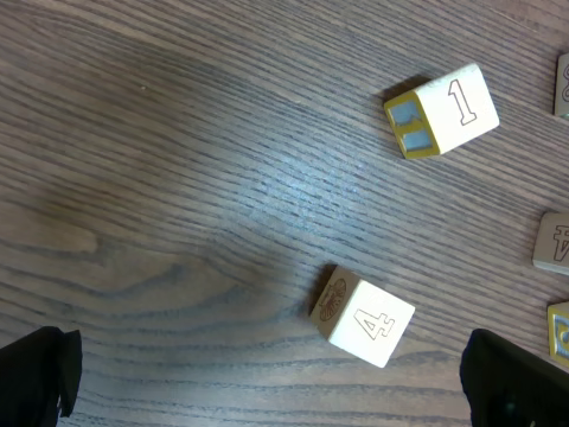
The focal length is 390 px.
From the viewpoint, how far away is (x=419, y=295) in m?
0.204

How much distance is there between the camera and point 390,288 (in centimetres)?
20.0

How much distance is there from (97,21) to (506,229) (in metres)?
0.225

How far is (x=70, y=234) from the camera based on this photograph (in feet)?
0.543

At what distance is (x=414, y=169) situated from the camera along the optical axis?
0.199m

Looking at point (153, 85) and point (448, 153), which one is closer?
point (153, 85)

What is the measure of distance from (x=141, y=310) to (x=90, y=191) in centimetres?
5.9

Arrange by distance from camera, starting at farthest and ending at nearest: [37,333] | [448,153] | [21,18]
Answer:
[448,153]
[21,18]
[37,333]

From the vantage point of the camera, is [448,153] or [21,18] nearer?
[21,18]

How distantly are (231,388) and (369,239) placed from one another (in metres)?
0.100

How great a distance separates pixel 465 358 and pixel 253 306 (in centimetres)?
10.9

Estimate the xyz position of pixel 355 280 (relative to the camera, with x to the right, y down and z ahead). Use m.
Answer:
(0.030, 0.029, 0.167)

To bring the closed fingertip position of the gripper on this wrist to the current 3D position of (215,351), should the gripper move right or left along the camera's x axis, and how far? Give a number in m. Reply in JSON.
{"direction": "left", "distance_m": 0.026}

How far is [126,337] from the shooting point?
0.569ft

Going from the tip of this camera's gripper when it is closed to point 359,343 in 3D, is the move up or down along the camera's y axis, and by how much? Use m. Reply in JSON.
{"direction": "down", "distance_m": 0.021}

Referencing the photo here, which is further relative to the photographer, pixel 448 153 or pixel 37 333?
pixel 448 153

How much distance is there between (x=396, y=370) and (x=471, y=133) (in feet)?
0.403

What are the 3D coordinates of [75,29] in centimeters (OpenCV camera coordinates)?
(-9.1, -8.0, 16.1)

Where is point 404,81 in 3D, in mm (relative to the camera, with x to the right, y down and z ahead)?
(59, -65, 194)

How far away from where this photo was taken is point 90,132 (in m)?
0.165

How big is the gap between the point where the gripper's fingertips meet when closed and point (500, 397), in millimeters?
53

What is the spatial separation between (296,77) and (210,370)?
0.146 m

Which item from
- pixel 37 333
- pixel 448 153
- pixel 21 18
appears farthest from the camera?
pixel 448 153

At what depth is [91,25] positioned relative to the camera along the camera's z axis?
0.162 meters

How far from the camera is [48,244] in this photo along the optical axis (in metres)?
0.164

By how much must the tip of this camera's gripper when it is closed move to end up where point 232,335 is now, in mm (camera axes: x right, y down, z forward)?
(-17, 25, 89)

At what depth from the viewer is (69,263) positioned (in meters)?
0.166
